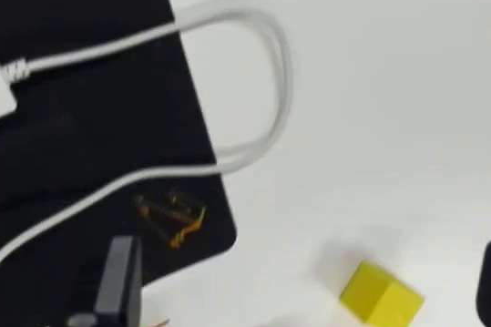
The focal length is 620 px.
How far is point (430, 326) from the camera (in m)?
0.675
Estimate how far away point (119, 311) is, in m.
0.121
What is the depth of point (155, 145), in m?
0.522
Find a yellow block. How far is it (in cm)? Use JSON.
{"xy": [379, 297], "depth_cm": 58.3}
